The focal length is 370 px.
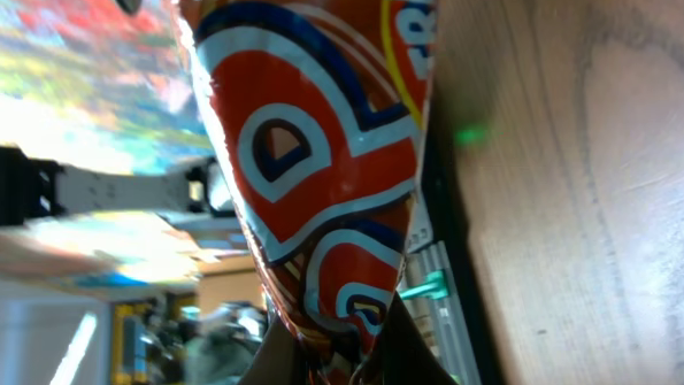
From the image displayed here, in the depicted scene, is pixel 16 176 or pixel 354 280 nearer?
pixel 354 280

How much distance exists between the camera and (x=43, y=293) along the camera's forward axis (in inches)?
121.03

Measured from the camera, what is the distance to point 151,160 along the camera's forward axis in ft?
4.949

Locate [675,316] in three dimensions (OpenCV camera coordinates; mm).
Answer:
(142, 53, 162)

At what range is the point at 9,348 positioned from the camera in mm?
2871

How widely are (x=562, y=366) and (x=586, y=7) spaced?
7.86 inches

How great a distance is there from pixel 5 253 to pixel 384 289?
3167 millimetres

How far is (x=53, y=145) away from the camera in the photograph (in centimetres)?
125.5

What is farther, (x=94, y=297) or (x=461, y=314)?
(x=94, y=297)

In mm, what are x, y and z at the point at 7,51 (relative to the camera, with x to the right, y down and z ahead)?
(-772, -327, 830)

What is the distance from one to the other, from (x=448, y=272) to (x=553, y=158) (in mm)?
134

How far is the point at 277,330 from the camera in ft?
0.239

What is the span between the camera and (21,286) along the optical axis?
2948 mm

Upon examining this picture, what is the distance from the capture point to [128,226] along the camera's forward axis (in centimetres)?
225.0

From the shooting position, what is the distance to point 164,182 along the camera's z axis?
0.516 meters

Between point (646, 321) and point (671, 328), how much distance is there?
1.0 centimetres

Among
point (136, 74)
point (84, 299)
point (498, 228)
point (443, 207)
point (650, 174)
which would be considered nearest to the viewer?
point (650, 174)

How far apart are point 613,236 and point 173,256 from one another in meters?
3.317

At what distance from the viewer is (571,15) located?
0.198m

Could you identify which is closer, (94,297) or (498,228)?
(498,228)

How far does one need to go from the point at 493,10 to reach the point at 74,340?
4.166 meters

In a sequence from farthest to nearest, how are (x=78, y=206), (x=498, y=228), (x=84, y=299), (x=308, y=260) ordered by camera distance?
(x=84, y=299) > (x=78, y=206) > (x=498, y=228) > (x=308, y=260)

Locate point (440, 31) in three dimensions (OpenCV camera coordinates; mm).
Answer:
(87, -141, 326)
